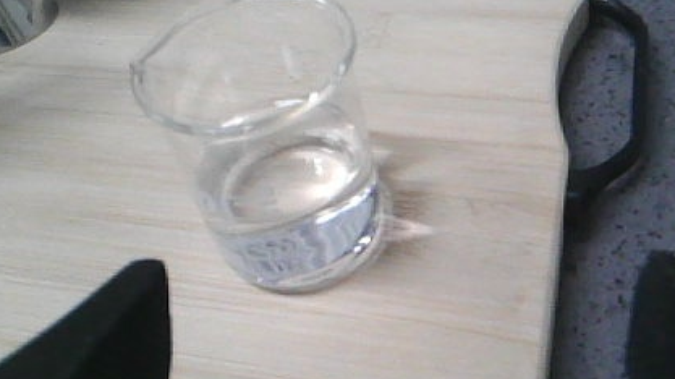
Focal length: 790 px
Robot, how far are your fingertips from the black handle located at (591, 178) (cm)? 11.3 cm.
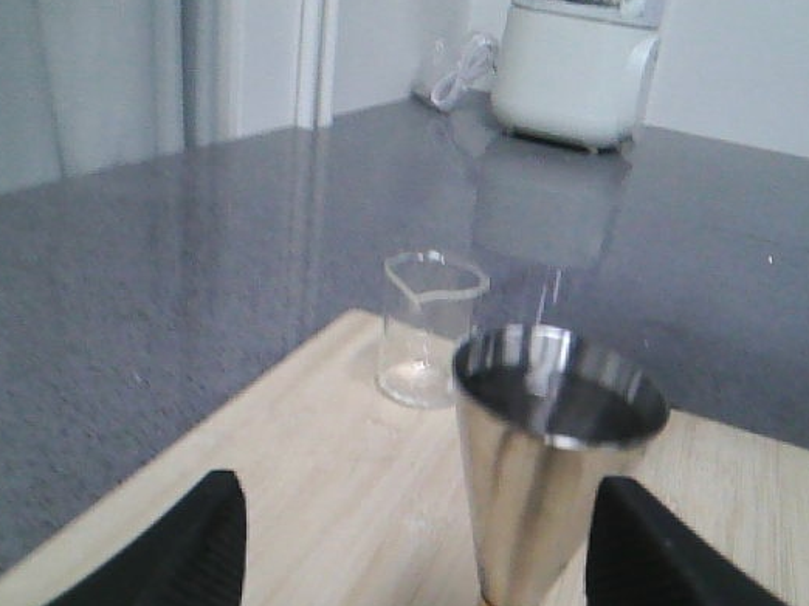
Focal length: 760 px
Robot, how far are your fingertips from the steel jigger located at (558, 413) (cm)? 7.0 cm.
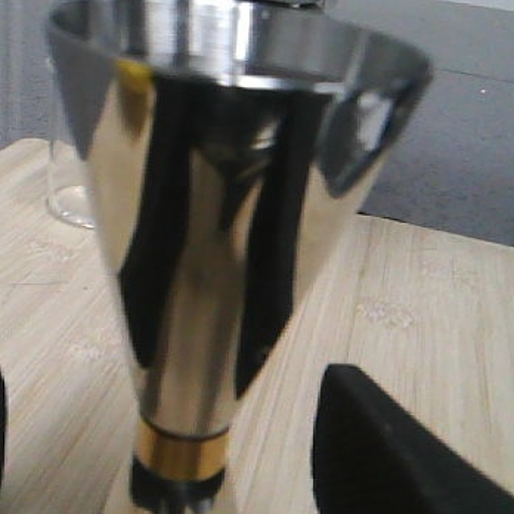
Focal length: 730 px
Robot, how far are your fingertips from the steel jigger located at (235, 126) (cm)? 6.2 cm.
